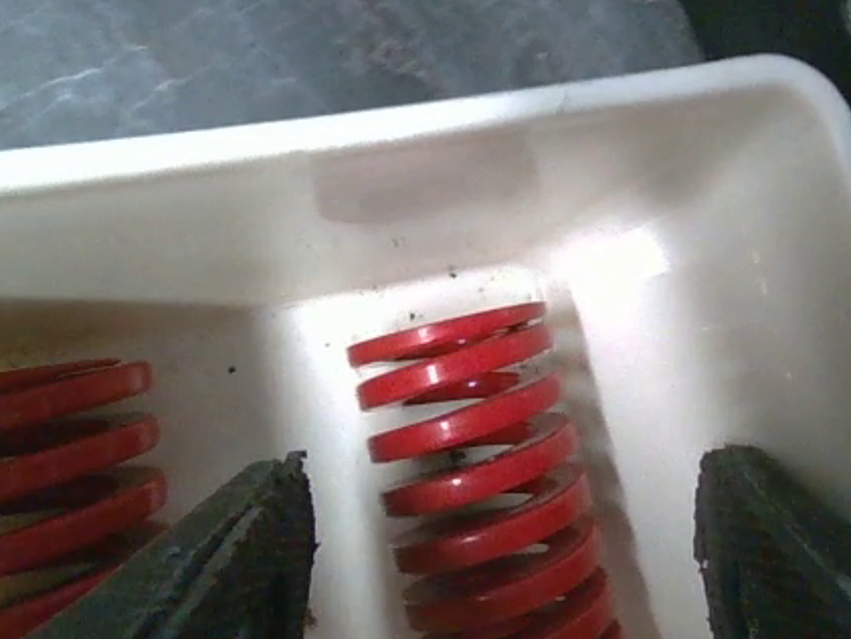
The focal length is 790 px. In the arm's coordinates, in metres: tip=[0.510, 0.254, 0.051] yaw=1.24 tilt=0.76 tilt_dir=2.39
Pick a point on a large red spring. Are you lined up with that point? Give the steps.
Large red spring: at (484, 492)
Going straight down, the gripper lands at: (466, 489)
Offset right in the picture ≈ 0.003 m
Offset up in the picture ≈ -0.001 m
Picture right, in the arm's axes = (cos(yaw), sin(yaw)) = (cos(1.24), sin(1.24)) = (0.325, 0.946)
Picture up, in the arm's axes = (-sin(yaw), cos(yaw)) = (-0.946, 0.325)
Move = offset right × picture right + offset up × picture up = 0.003 × (0.325, 0.946) + (-0.001) × (-0.946, 0.325) = (0.002, 0.003) m
Target = tip + move = (0.510, 0.254) + (0.002, 0.003) = (0.512, 0.257) m
Distance to move = √(0.002² + 0.003²) = 0.004 m
Lined up (within 0.02 m)? 0.004 < 0.02, so yes
